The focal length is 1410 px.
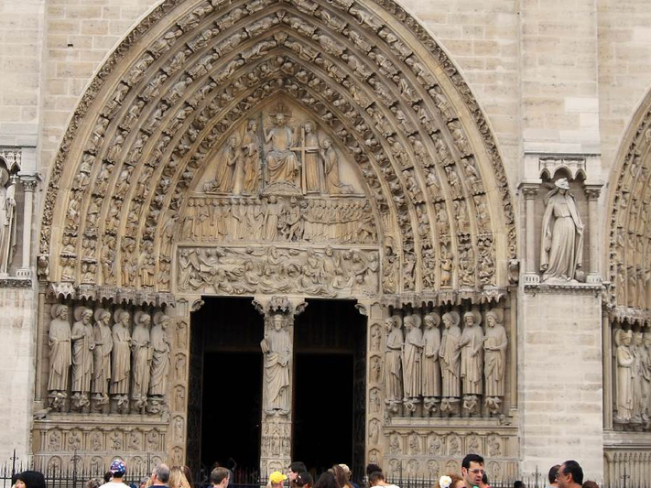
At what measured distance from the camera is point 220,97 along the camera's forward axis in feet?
70.9

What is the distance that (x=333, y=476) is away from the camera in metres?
12.3

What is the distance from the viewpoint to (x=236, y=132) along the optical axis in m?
22.2

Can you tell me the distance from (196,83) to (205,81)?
152mm

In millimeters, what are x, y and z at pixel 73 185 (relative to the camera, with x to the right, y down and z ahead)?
(-3649, -849, 20268)

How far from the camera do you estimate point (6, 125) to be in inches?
778

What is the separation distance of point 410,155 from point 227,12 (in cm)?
349

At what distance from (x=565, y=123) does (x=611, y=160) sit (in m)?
0.94

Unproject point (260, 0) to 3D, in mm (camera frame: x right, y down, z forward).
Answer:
(-973, -3649, 21019)

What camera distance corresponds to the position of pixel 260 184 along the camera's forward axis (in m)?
22.1

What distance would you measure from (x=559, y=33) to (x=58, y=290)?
8.05m

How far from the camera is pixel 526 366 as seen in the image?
64.4 ft

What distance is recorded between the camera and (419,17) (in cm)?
2061

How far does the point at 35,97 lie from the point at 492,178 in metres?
6.66

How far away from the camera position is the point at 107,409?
20610 millimetres

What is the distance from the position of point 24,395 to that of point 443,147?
7.06 meters

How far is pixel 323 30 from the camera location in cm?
2127

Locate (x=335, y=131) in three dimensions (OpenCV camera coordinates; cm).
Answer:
(16, -177, 2213)
